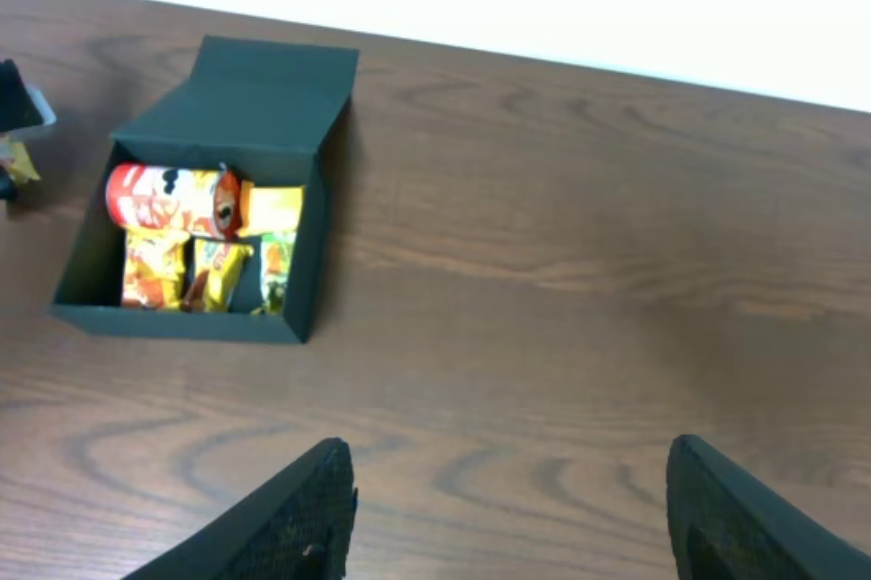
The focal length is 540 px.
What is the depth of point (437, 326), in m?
0.56
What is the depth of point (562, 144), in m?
0.69
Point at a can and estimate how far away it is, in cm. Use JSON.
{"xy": [164, 199], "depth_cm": 51.3}
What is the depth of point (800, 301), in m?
0.62
